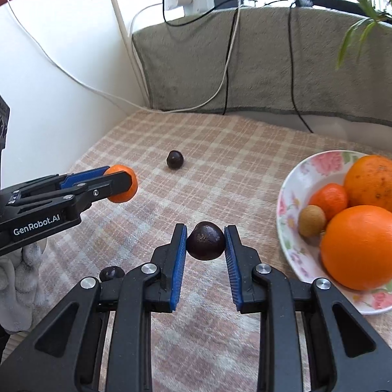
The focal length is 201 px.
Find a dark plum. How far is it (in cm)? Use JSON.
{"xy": [205, 241], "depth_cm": 11.1}
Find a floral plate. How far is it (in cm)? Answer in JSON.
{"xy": [286, 202], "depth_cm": 16.9}
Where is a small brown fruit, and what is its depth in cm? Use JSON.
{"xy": [312, 219], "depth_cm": 13.9}
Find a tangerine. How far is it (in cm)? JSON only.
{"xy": [330, 200], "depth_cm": 14.6}
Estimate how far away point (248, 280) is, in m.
0.072
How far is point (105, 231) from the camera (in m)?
0.220
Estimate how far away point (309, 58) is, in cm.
22.1
